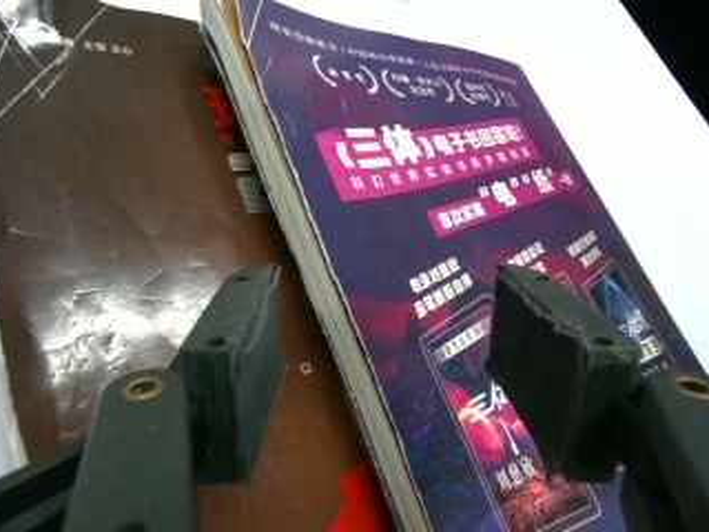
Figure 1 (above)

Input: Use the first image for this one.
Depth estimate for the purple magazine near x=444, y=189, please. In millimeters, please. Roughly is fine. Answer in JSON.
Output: {"result_mm": 172}
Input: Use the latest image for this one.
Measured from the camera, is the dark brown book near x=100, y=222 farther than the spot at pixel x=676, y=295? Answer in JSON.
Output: {"result": false}
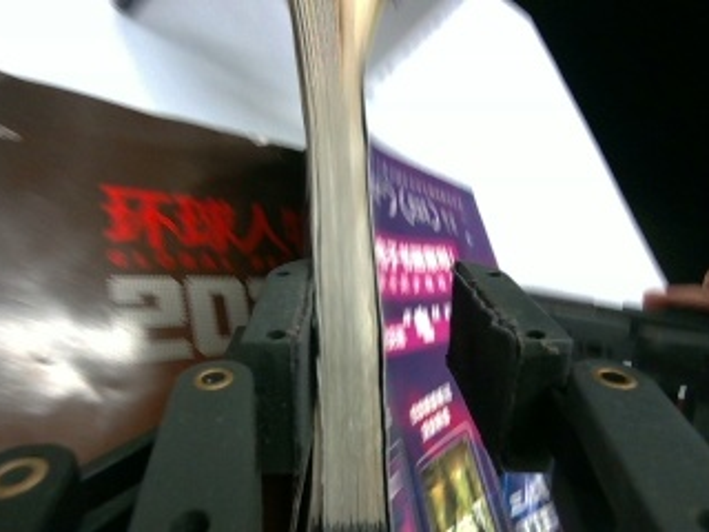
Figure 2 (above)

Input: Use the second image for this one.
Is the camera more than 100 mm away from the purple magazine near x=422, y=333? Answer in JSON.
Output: {"result": true}
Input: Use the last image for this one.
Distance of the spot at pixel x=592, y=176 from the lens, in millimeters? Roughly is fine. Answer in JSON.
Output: {"result_mm": 479}
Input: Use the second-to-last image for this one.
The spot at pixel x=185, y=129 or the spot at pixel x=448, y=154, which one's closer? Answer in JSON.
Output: {"result": "spot at pixel x=185, y=129"}
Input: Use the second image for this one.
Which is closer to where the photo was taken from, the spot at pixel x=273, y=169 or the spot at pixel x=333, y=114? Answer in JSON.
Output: {"result": "spot at pixel x=333, y=114"}
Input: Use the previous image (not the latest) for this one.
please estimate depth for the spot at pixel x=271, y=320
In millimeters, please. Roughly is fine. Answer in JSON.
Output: {"result_mm": 90}
